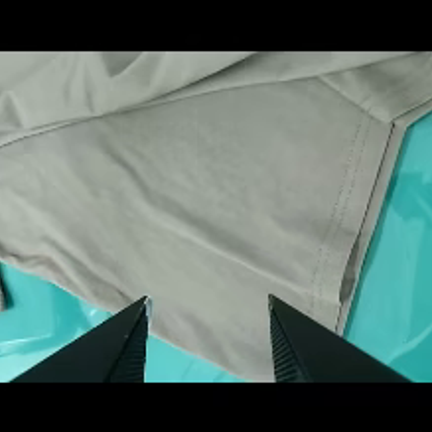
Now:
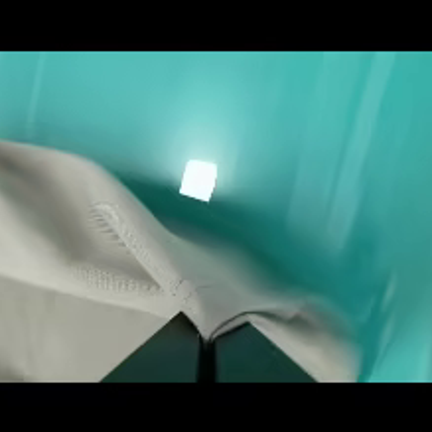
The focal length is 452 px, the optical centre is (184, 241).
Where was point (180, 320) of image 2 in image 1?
on the gripper
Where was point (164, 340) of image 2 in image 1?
on the gripper
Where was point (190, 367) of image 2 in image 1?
on the gripper
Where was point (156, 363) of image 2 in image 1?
on the gripper
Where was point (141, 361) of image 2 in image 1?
on the gripper
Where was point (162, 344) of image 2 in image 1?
on the gripper
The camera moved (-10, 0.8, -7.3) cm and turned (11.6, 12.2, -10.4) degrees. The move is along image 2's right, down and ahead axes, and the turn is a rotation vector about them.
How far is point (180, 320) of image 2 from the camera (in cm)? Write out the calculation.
Same point in image 1: it moves with the camera, so can't triangulate
Estimated depth: about 14.1 cm
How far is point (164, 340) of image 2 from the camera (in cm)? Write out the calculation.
Same point in image 1: it moves with the camera, so can't triangulate
Estimated depth: about 12.6 cm
